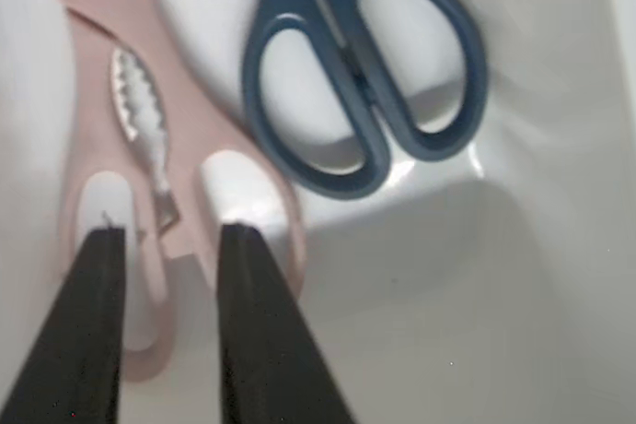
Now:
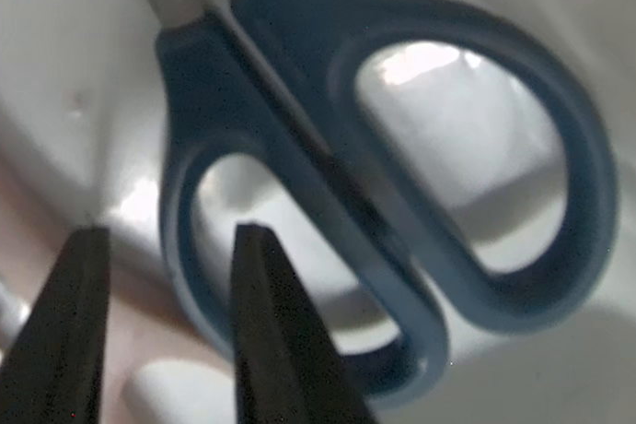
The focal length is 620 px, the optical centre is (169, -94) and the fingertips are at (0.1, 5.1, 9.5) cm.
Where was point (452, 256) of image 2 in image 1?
[400, 103]
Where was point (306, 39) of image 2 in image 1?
out of view
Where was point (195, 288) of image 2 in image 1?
[257, 109]
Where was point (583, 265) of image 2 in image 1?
[466, 128]
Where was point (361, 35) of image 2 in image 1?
out of view
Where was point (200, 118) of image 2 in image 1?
[278, 0]
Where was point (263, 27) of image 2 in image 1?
out of view
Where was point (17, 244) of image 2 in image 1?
[166, 62]
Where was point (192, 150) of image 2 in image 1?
[267, 22]
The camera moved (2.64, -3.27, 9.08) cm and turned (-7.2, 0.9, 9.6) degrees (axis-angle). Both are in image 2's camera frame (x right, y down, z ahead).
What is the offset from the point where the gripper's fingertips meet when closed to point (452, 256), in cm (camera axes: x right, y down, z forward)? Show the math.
In image 1: (400, 103)
Lens distortion: small
With the camera's turn undone = (400, 103) rotated by (7.2, -0.9, -9.6) degrees = (405, -19)
Parallax in y = -19 - 256 = -275 px
Pixels from centre = -19 - (-94) = 75 px
Depth = (focal length * move down - pixels from centre * move ahead) / parallax = (620 * (-3.27) - 75 * 9.08) / (-275) = (-2027.4 - 681) / (-275) = -2708.4 / (-275) = 9.8 cm
Right of the camera ~ 4.5 cm
Down from the camera ~ 5.2 cm
From the fingertips = (right, down, depth) - fingertips = (4.5, 5.2, 9.8) - (0.1, 5.1, 9.5) = (4.4, 0.1, 0.3) cm
Is that point where the fingertips would close? maybe
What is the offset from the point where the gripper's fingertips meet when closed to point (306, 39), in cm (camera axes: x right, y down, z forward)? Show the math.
In image 1: out of view, so can't triangulate
Depth by eye ~ 9.2 cm
Right of the camera ~ 2.0 cm
Down from the camera ~ 1.8 cm
From the fingertips = (right, down, depth) - fingertips = (2.0, 1.8, 9.2) - (0.1, 5.1, 9.5) = (1.9, -3.3, -0.3) cm
Is that point where the fingertips would close? no
